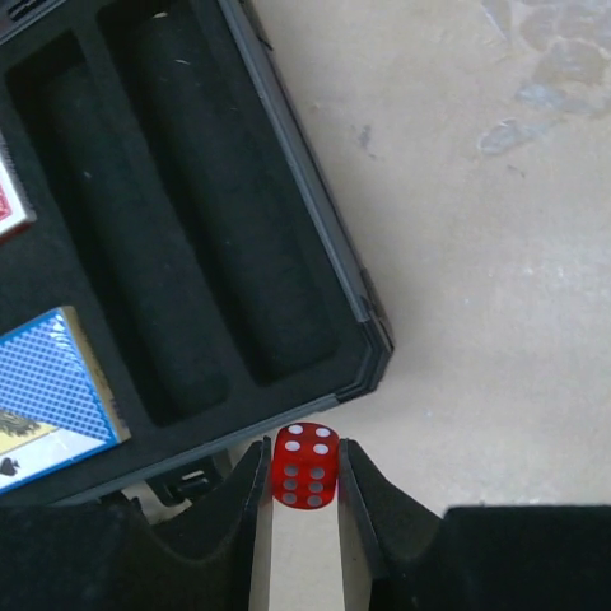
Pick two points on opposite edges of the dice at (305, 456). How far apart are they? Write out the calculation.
Actual size: about 1.9 cm
Edges: (305, 423), (305, 508)
Size in the image = 508 - 423 = 85 px
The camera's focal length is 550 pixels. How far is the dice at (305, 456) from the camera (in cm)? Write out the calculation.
Distance = focal length * actual size / size in the image = 550 * 1.9 / 85 = 12.3 cm
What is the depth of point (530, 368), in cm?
25.7
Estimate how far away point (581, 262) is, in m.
0.248
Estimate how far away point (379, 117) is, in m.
0.261
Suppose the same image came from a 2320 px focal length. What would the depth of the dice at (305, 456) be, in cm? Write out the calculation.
Distance = focal length * actual size / size in the image = 2320 * 1.9 / 85 = 51.9 cm
